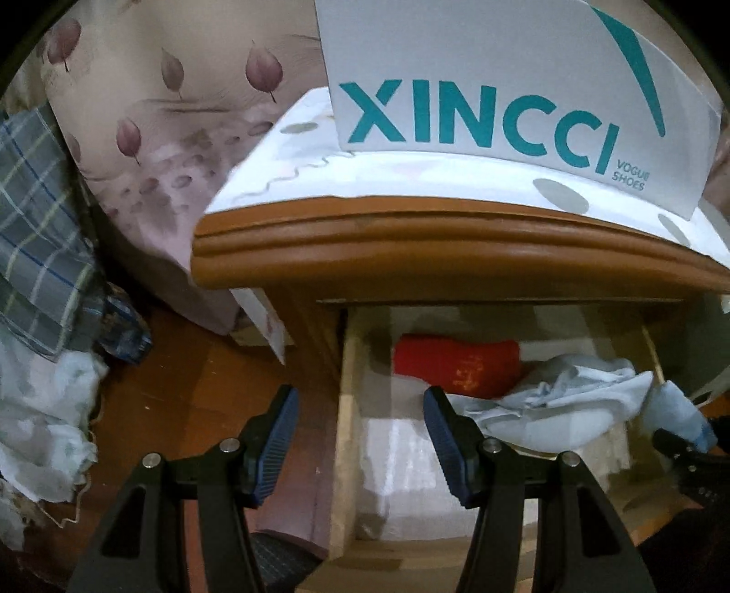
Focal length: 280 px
<question>Give the depth of the point at (237, 192) relative to the camera. Round it.</question>
<answer>It's roughly 13 centimeters from the lens.</answer>
<question>If I'm looking through this camera, how far away is the point at (238, 153)? Round it.</question>
<answer>About 39 centimeters.</answer>
<question>Is the point at (409, 79) nearer the camera than the point at (398, 452), or is it the reverse?</question>
<answer>Looks like the point at (409, 79).</answer>
<question>Quick one: the point at (245, 115) or the point at (584, 260), which is farther out from the camera?</question>
<answer>Looks like the point at (245, 115).</answer>
<question>Let me check the distance from the point at (398, 452) to the point at (584, 260). Round it.</question>
<answer>Looks like 23 centimeters.</answer>
<question>What's the camera's distance to the point at (377, 265)? Round it.</question>
<answer>11 centimeters, roughly.</answer>
